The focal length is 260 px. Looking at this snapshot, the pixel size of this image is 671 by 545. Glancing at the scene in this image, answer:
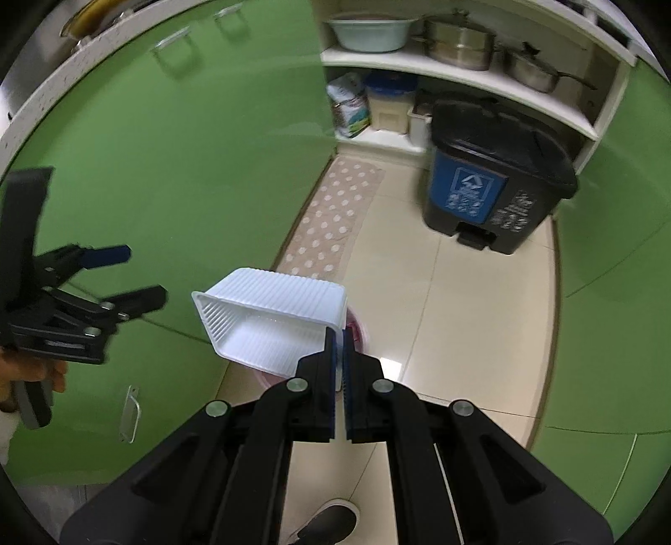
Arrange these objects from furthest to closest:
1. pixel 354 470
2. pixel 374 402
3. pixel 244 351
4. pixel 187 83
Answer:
pixel 354 470
pixel 187 83
pixel 244 351
pixel 374 402

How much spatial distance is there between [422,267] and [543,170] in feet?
1.52

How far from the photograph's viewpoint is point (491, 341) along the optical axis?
2.088 ft

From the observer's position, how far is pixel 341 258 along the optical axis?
810 millimetres

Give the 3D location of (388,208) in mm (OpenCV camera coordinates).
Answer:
(183, -219, 865)

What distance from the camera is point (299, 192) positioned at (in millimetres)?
789

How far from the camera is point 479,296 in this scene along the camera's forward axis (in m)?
0.70

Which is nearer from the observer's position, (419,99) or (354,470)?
(354,470)

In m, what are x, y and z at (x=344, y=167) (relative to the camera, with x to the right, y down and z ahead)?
(0.034, -0.418, 0.971)

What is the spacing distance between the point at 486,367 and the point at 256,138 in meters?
0.84

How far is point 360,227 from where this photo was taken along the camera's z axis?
84.6 centimetres

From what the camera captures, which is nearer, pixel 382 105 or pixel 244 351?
pixel 244 351

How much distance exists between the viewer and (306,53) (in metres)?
0.52

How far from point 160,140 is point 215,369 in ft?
1.87

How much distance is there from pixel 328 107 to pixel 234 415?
3.063 feet

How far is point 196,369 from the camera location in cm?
52.7

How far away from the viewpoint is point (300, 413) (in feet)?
0.23
